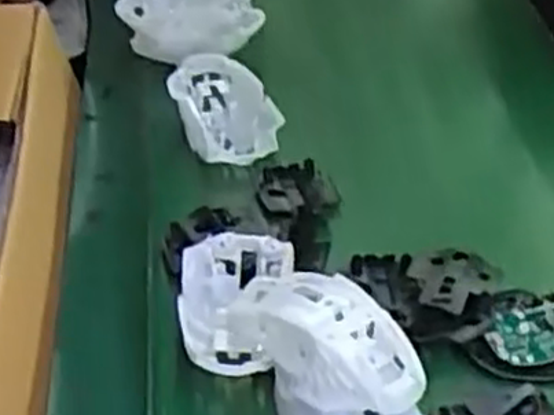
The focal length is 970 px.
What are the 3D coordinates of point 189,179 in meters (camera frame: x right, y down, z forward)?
(-0.066, -0.021, 0.725)

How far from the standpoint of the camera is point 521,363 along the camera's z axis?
556mm

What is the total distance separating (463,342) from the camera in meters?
0.564

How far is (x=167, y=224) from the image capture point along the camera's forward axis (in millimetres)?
648

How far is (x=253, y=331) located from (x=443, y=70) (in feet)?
2.246

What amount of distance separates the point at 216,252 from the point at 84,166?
186mm

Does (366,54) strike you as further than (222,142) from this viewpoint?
Yes

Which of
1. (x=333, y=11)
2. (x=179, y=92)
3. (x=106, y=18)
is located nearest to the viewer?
(x=179, y=92)

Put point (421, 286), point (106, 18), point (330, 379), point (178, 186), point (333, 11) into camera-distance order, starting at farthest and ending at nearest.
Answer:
point (333, 11) → point (106, 18) → point (178, 186) → point (421, 286) → point (330, 379)

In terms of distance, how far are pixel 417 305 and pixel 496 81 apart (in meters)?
0.589

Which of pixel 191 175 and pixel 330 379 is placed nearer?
pixel 330 379

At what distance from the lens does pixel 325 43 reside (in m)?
1.105

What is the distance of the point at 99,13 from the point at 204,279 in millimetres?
400

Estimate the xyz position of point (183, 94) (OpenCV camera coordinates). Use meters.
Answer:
(-0.074, -0.090, 0.774)

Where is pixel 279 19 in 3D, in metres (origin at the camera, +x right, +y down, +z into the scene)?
(0.003, -0.208, 1.082)

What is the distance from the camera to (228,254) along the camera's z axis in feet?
2.030

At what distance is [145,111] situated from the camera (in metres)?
0.788

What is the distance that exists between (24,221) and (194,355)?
234mm

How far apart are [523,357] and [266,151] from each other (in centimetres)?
27.6

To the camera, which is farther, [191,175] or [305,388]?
[191,175]

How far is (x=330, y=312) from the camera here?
0.505 m

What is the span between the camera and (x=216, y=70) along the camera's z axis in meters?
0.797

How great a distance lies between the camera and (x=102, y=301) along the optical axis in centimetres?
63.4
